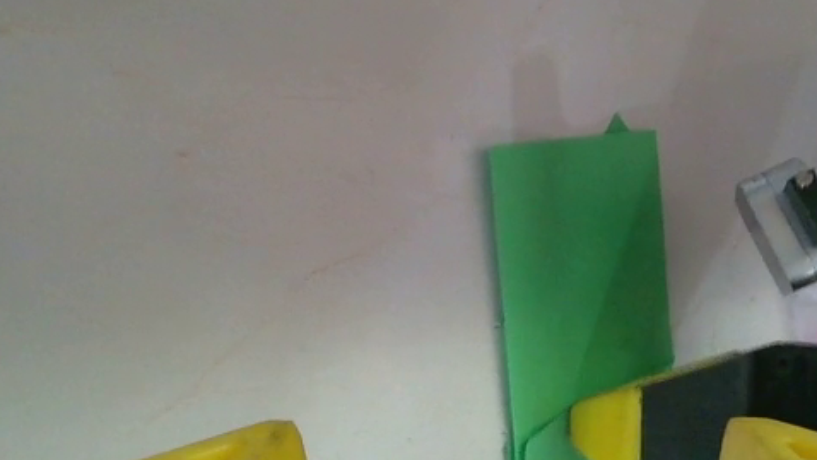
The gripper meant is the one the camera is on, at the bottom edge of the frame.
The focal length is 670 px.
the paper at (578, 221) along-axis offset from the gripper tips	15.6 centimetres
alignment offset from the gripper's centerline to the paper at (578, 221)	right 2.6 centimetres, down 4.3 centimetres
